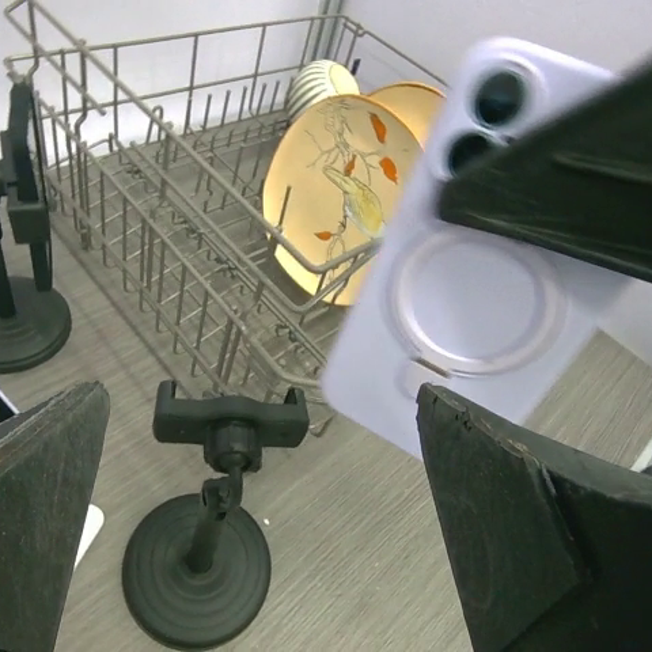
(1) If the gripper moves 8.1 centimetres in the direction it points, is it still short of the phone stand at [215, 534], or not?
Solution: No
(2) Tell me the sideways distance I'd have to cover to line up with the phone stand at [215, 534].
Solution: Left by 3 centimetres
